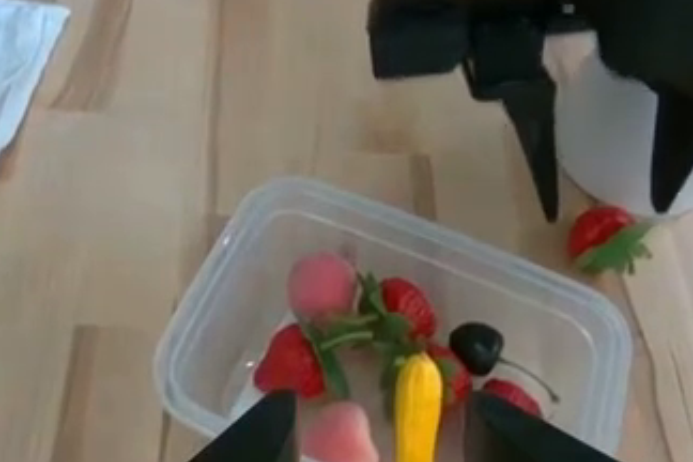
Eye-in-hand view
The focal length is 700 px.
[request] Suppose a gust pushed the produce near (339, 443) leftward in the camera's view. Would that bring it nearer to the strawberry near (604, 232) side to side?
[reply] no
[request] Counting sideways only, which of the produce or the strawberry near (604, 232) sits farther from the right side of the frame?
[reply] the produce
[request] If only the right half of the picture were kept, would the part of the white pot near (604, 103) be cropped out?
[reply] no
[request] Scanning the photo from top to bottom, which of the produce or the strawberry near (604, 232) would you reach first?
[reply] the strawberry
